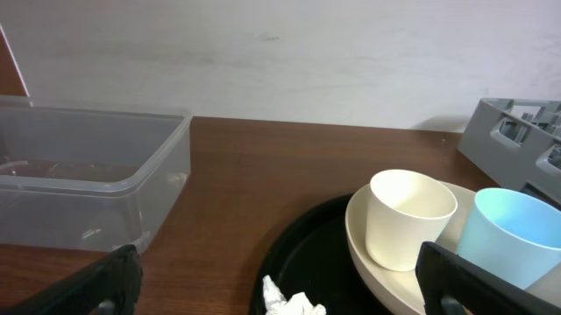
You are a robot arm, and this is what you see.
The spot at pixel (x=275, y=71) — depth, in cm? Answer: 57.3 centimetres
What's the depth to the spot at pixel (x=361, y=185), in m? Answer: 0.425 metres
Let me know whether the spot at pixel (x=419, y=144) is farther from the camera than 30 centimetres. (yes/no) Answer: Yes
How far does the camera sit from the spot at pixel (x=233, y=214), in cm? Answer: 35.6 centimetres
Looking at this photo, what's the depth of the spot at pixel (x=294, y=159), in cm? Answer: 47.8 centimetres
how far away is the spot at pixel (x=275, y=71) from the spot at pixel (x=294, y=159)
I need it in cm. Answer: 20.4 centimetres
